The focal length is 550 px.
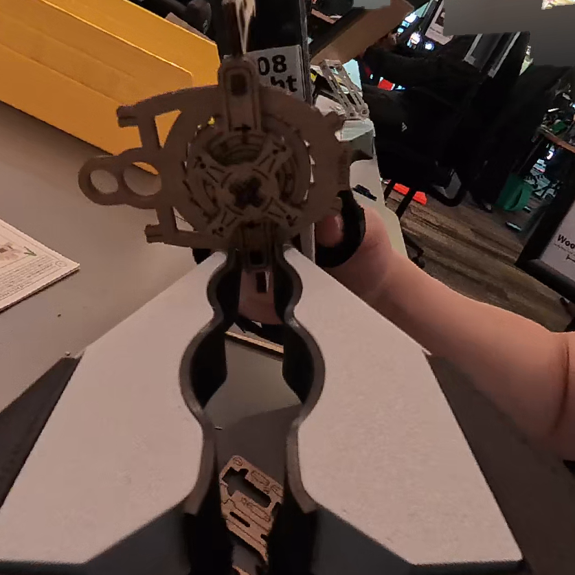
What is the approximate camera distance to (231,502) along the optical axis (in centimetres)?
24.6

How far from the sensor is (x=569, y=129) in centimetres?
475.2

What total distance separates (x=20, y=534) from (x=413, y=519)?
0.048 m

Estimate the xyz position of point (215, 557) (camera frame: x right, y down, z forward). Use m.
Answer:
(-0.029, 0.110, 0.221)

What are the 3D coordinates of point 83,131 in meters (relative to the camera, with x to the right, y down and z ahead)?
(-0.190, -0.145, 0.511)

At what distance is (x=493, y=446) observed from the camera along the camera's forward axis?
0.261 feet

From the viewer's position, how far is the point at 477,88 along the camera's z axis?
1.918m

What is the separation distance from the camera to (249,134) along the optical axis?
129mm

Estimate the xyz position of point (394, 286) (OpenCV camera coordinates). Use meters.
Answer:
(0.066, 0.000, 0.346)

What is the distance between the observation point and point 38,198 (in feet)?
1.297

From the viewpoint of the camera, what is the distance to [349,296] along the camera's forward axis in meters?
0.112

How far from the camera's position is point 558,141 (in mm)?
4376

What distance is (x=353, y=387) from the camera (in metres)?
0.089
